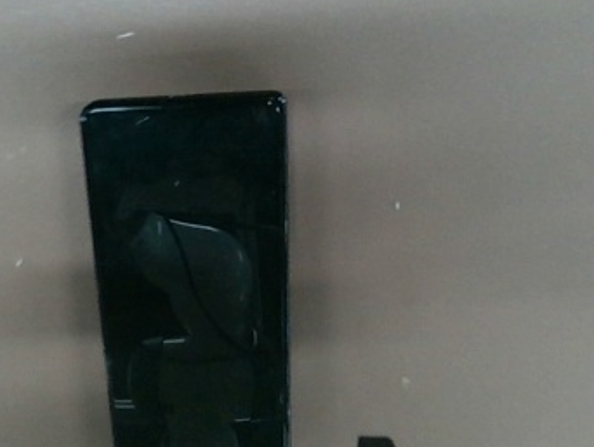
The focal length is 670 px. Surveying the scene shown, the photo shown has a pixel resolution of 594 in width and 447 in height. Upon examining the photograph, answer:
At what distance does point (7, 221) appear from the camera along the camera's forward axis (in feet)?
0.784

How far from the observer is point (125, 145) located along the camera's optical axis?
22.5 cm

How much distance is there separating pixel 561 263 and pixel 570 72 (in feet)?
0.243

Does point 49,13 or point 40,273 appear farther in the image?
point 40,273

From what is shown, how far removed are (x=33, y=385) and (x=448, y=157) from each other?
0.608 ft

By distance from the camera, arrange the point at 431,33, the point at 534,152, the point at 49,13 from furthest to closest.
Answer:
the point at 534,152 → the point at 431,33 → the point at 49,13

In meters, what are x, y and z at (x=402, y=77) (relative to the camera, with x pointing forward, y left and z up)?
(0.242, -0.036, 0.052)

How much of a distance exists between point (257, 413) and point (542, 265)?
0.125 meters

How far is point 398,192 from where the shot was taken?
0.843 feet

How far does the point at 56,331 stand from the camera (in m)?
0.257

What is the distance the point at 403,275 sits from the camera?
26.9cm

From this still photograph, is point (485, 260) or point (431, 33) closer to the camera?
point (431, 33)

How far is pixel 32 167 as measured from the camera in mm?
234

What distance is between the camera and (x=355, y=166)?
251 millimetres

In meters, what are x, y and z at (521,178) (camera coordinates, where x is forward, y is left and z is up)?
(0.262, -0.083, 0.017)

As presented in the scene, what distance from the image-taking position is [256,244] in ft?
0.796

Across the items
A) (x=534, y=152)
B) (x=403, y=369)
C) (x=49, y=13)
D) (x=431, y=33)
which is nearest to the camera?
(x=49, y=13)

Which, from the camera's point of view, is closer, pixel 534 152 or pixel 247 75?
pixel 247 75

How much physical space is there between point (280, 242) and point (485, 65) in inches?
3.75

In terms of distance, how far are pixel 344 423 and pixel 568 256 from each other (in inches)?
4.40

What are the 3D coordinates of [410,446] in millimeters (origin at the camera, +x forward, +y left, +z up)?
(297, -48, -95)

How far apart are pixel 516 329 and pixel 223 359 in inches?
4.69

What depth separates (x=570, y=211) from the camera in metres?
0.269
